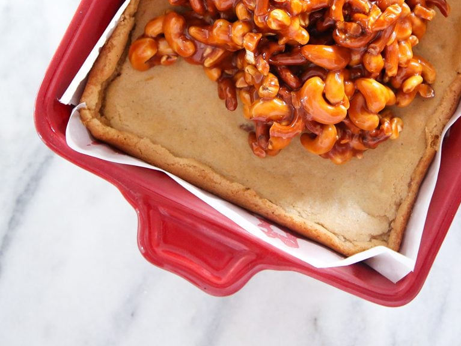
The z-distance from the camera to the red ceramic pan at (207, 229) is 51.7 cm.
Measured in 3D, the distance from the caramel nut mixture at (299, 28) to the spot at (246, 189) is 10.4 cm.
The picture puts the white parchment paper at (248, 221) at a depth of 50.8 cm.
